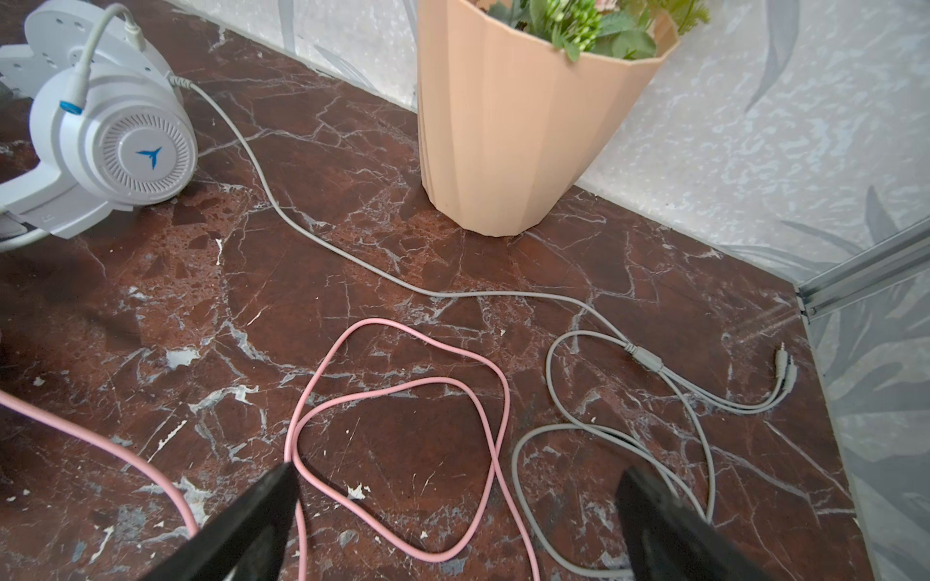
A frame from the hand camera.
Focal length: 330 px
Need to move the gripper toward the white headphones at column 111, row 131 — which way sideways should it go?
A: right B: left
B
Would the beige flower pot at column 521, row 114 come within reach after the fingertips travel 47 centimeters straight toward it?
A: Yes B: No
A
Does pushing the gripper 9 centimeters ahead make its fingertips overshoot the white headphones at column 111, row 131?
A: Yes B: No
B
